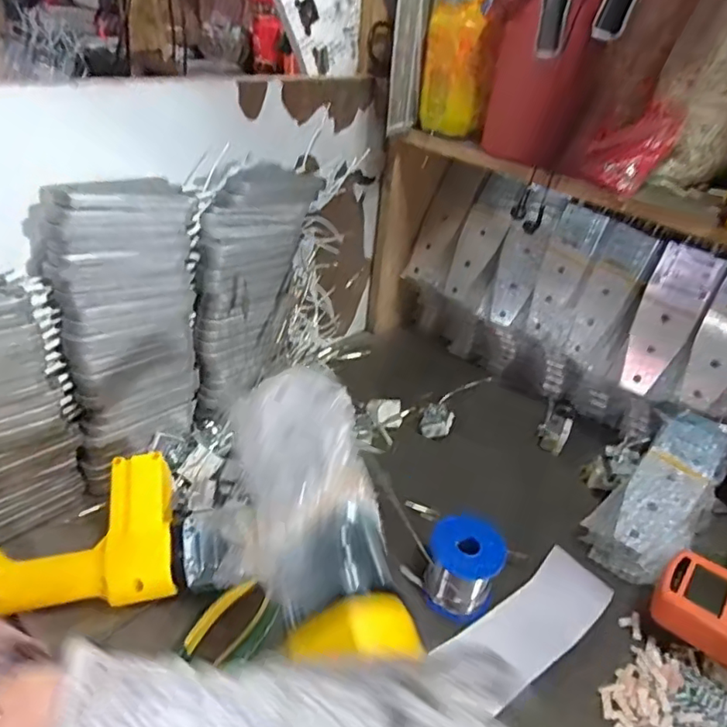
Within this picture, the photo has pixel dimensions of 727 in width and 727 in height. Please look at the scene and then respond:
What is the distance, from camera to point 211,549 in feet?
1.534

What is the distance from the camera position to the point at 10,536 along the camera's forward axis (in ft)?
1.635

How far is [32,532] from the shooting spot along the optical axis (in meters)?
0.514

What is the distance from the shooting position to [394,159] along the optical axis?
27.45 inches

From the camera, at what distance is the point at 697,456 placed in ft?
1.795

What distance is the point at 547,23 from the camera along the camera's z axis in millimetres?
478

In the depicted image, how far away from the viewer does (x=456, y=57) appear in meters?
0.582

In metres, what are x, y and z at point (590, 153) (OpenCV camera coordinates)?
(0.225, -0.208, 0.540)

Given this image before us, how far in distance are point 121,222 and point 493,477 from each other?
550 millimetres

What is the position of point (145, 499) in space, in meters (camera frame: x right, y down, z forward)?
(-0.182, 0.114, 0.469)

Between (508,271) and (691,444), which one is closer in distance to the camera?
(691,444)

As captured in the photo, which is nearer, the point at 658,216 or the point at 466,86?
the point at 658,216

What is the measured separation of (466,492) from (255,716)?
62.8cm

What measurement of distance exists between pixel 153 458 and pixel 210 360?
0.404 ft

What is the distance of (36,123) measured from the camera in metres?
0.457

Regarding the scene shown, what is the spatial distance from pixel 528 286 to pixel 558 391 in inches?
6.21

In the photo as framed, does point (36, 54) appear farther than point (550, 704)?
Yes

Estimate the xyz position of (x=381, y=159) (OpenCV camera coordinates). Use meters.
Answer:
(0.023, -0.258, 0.698)

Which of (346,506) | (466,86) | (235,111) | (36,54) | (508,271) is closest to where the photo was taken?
(346,506)

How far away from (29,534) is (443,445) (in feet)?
1.688

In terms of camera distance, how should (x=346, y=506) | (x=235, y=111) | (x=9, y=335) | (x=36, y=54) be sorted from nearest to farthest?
(x=346, y=506) < (x=9, y=335) < (x=235, y=111) < (x=36, y=54)

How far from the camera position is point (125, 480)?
472 millimetres

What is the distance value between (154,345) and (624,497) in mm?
472
